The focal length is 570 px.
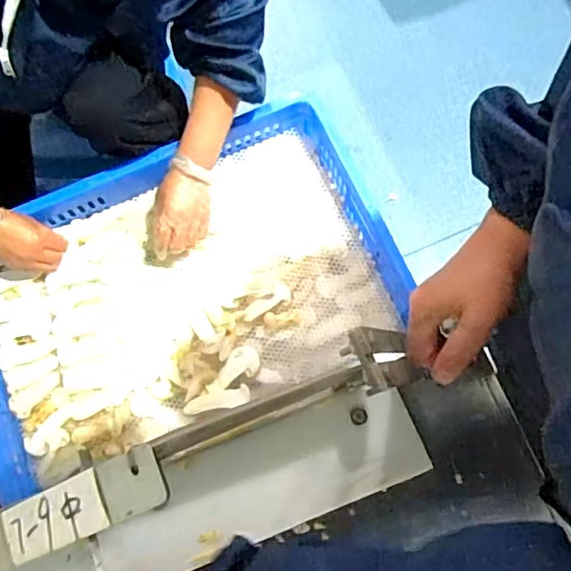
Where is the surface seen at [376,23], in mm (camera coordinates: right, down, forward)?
(243, -698, 1571)

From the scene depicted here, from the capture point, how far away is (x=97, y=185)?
32.04 inches

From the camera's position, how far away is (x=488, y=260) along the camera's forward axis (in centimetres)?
43.4

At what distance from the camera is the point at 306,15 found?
1.57 m

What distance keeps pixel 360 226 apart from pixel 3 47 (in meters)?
0.50

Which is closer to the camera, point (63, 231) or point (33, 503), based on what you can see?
point (33, 503)

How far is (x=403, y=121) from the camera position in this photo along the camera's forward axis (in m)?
1.49

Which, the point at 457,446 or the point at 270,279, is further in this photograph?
the point at 270,279

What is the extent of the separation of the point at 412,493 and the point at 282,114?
56.4 cm

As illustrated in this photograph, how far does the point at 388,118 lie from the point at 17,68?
40.22 inches

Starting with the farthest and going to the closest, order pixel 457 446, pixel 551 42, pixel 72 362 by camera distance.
1. pixel 551 42
2. pixel 72 362
3. pixel 457 446

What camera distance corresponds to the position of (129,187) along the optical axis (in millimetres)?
845

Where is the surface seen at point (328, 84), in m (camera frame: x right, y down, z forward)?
(0.111, -0.520, 1.518)

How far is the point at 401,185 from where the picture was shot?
1.45 meters

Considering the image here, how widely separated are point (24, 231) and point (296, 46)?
1.03 m

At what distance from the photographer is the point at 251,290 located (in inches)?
32.41

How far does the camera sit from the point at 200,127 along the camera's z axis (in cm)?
77.8

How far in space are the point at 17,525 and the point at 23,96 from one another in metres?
0.58

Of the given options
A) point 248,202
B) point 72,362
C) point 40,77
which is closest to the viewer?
point 40,77

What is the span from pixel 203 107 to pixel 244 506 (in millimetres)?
513

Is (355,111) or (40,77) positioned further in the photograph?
(355,111)

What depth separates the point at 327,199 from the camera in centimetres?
86.8

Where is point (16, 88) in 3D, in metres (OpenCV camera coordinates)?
(-0.329, -0.240, 0.703)
